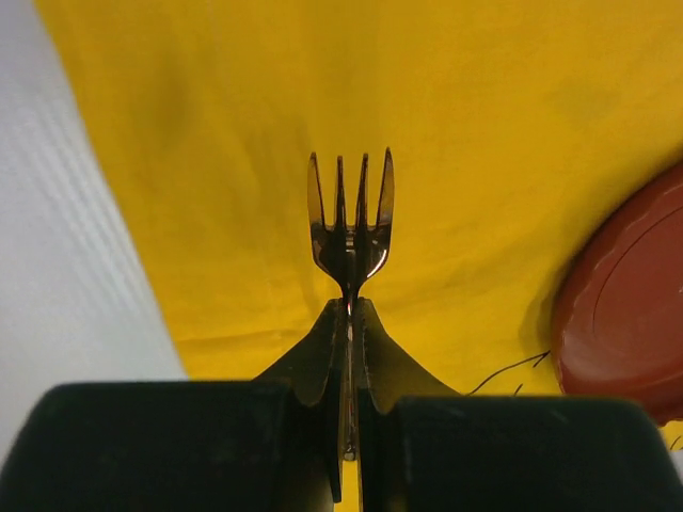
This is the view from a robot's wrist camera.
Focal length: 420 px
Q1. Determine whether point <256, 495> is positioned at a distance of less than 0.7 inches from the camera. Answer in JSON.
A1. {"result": false}

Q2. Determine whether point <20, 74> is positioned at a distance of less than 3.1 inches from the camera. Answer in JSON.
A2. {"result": false}

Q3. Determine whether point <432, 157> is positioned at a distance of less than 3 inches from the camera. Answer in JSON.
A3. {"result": false}

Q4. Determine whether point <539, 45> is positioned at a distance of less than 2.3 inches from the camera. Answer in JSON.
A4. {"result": false}

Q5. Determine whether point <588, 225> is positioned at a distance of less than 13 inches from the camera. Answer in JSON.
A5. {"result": true}

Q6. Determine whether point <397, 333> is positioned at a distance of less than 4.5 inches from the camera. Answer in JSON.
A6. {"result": false}

